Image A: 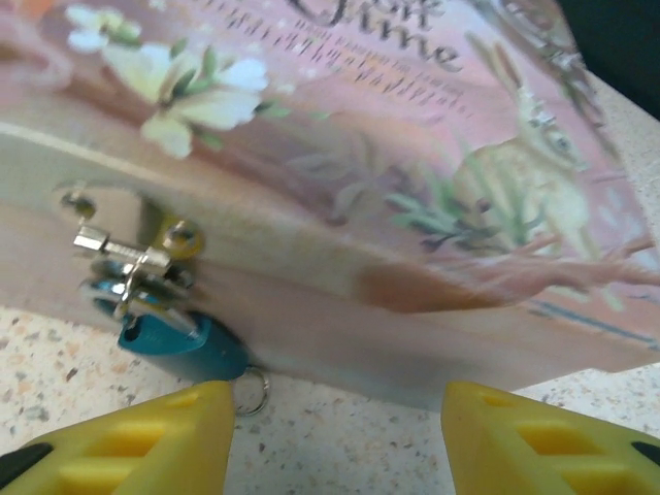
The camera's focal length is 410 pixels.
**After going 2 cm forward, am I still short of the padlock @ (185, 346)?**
No.

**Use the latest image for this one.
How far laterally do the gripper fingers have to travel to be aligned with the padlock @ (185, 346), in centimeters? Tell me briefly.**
Maybe 3.6 cm left.

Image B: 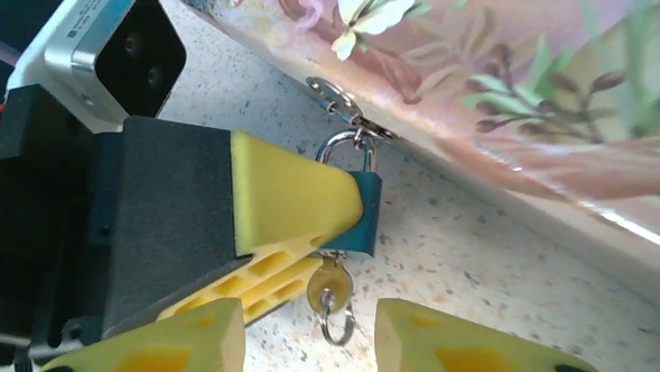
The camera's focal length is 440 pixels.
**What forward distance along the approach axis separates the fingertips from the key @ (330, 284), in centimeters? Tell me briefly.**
Approximately 2.8 cm.

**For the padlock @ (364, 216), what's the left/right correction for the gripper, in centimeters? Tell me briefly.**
Maybe 1.6 cm right.

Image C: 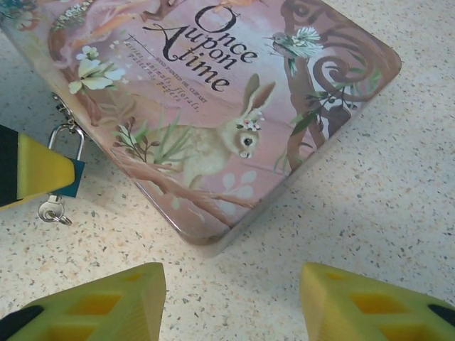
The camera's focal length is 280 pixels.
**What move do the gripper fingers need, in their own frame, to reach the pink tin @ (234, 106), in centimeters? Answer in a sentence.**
Move the gripper 0.1 cm right, 3.6 cm up and 9.0 cm forward.

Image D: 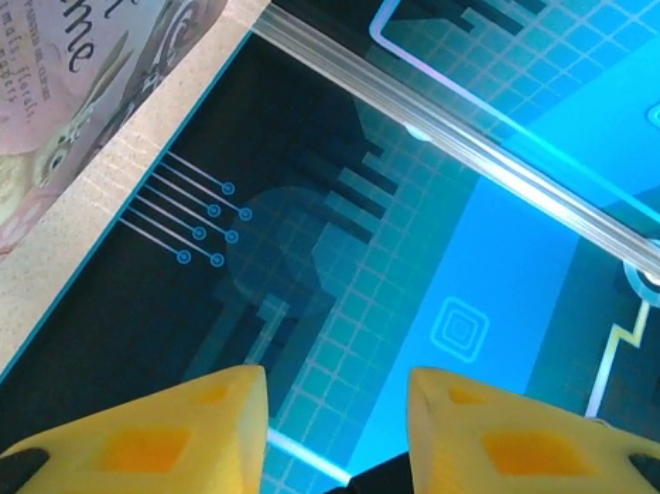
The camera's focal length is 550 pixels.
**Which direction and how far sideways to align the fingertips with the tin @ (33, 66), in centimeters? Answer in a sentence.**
It comes to 7.3 cm left.

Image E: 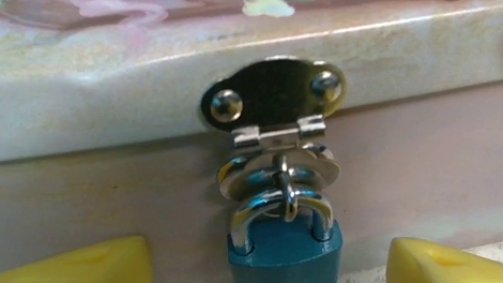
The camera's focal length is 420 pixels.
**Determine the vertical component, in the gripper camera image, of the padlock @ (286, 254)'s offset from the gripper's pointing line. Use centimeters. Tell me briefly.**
Should be 0.7 cm up.

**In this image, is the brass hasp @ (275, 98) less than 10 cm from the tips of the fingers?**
Yes.

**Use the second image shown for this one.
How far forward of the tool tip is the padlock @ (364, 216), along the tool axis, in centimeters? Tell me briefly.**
3.8 cm more.

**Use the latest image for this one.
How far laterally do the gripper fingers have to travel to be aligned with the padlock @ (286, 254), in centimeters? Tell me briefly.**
Best guess: 0.4 cm right.

